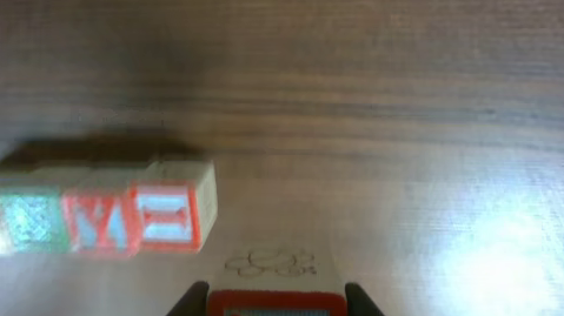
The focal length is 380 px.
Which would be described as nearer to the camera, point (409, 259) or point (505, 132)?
point (505, 132)

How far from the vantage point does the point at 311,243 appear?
19.1cm

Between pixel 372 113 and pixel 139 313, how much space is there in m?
0.172

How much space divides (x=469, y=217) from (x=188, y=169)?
132 mm

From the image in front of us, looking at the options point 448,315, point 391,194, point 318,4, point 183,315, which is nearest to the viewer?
point 183,315

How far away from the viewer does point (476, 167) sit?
0.558 ft

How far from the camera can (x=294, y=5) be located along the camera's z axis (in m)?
0.153

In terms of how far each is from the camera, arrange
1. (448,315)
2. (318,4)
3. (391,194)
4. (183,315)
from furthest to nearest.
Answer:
(448,315)
(391,194)
(318,4)
(183,315)

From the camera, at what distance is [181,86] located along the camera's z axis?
16.8cm

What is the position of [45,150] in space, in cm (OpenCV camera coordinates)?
(-11.7, -0.3, 18.5)

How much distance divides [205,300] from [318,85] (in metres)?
0.107

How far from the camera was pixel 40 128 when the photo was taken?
18.1 cm

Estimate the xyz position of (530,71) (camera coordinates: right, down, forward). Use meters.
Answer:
(0.100, -0.035, 0.155)

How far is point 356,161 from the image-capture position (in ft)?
0.570

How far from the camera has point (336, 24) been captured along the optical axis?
154 millimetres

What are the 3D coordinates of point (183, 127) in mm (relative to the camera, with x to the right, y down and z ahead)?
(-45, -14, 175)

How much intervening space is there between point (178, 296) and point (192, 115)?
0.106 m

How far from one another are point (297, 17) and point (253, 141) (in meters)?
0.057

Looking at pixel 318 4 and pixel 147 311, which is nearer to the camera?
pixel 318 4

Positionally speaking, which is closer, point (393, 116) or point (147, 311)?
point (393, 116)

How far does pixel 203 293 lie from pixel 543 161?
0.158 meters

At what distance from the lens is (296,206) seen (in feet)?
0.605

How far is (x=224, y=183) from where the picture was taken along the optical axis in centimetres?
18.3
